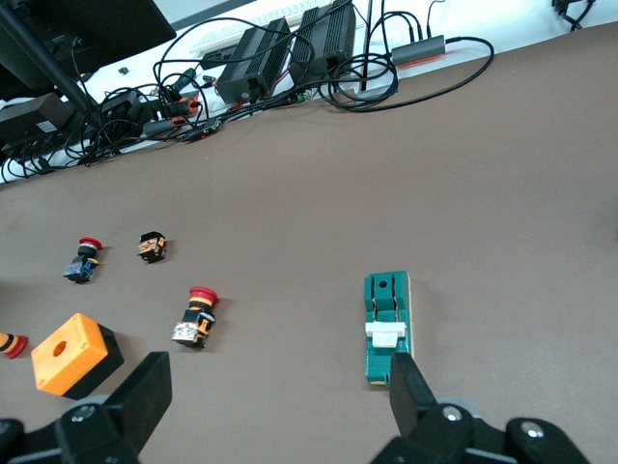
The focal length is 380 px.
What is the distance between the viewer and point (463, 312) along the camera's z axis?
0.392m

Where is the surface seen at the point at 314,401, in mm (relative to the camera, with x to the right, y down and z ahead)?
(3, 174, 394)

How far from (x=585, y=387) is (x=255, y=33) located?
3.127 feet

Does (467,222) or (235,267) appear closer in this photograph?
(467,222)

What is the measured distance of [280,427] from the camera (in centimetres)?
39.0

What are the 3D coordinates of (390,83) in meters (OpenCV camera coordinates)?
(0.143, -0.277, 0.676)

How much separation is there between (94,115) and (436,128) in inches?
32.39

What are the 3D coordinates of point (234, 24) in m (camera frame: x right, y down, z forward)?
(-0.239, -0.653, 1.146)

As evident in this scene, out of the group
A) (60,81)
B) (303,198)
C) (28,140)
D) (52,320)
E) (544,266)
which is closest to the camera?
(544,266)

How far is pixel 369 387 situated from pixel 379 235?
0.192m

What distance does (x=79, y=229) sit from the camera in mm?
777

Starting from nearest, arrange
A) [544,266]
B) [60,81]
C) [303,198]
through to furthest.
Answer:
[544,266] < [303,198] < [60,81]

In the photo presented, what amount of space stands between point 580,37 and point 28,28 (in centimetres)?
106.2

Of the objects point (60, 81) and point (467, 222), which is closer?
point (467, 222)

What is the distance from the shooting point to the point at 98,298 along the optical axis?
621 millimetres

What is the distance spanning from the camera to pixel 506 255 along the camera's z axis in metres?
0.412

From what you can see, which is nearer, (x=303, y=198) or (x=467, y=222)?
(x=467, y=222)

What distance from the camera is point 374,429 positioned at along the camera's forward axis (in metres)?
0.357

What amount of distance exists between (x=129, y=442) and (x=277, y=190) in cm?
52.0

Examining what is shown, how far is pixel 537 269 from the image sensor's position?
39.1 cm

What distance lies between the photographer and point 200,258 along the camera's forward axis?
1.932ft

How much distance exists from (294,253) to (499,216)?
0.867 feet

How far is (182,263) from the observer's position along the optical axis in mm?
596
